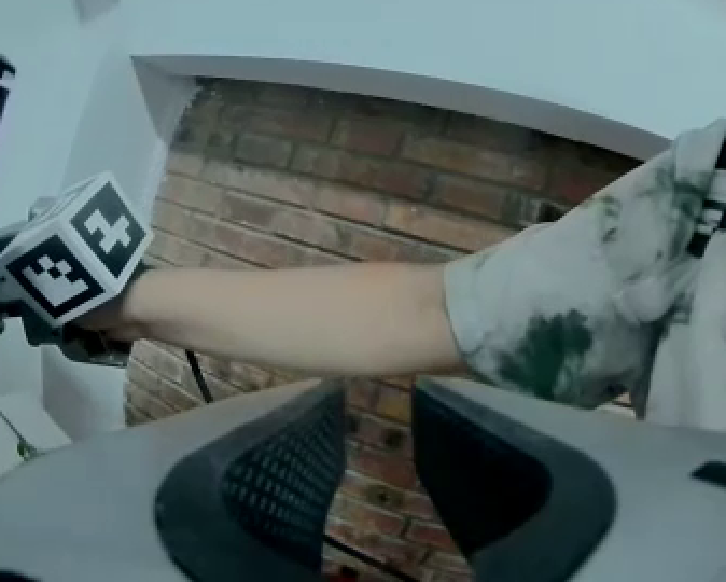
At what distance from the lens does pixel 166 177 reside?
58.8 cm

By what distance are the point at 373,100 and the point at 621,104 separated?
371 mm

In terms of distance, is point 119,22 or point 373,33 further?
point 119,22

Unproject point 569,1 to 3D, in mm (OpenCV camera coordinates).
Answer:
(252, -335, 246)

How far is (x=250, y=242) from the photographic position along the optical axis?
1.825 feet

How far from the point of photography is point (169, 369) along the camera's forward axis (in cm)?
63.1

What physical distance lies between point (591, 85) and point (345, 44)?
30.4cm

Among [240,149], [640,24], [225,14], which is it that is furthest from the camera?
[240,149]

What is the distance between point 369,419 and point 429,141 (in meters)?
0.464

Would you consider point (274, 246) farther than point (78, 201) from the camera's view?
Yes

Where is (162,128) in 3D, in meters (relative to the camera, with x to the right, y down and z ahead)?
(-0.413, -0.309, 0.546)

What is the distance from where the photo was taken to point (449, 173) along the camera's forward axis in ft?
1.531

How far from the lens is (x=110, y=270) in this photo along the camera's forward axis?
0.615 feet

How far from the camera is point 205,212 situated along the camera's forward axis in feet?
1.878

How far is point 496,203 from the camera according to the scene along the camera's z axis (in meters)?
0.457

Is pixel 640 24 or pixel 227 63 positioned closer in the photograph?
pixel 640 24

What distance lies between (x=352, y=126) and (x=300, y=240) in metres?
0.212

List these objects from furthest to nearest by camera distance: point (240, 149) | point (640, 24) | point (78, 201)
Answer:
1. point (240, 149)
2. point (640, 24)
3. point (78, 201)

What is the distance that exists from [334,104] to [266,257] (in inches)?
11.50

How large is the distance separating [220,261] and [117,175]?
26.3 cm

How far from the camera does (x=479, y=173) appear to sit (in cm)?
45.6

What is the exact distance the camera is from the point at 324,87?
16.64 inches

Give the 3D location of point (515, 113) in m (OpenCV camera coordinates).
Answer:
(0.196, -0.219, 0.343)
